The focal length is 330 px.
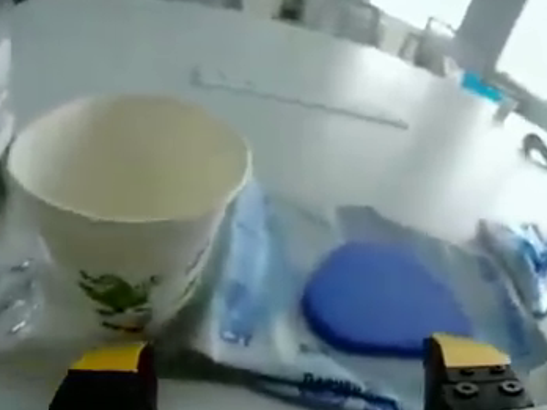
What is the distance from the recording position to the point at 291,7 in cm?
308.5

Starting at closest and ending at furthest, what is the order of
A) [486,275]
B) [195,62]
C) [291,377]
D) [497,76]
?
[291,377], [486,275], [195,62], [497,76]

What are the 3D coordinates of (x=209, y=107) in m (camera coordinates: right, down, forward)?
(-0.060, -0.091, 0.300)

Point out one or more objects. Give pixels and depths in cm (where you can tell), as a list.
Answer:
- white paper cup [129,201]
- blue tissue packet [532,256]: 22.1 cm
- blue disc [384,296]: 16.8 cm

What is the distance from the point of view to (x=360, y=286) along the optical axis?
0.551 feet

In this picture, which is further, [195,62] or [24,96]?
[195,62]

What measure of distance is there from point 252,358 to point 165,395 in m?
0.038

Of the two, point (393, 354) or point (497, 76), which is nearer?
point (393, 354)

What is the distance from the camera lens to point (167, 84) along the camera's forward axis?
31.7 cm

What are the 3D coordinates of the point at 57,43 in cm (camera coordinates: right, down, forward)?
(-29.5, -21.8, 34.3)

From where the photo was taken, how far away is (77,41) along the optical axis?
1.183 ft

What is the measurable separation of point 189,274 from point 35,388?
85mm

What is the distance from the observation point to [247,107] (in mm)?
321

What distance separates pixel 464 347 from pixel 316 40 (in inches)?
31.69

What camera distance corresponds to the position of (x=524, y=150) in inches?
26.93

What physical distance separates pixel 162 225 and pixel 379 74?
0.685 meters

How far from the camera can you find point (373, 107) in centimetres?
44.7

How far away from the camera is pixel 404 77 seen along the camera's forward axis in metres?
0.738
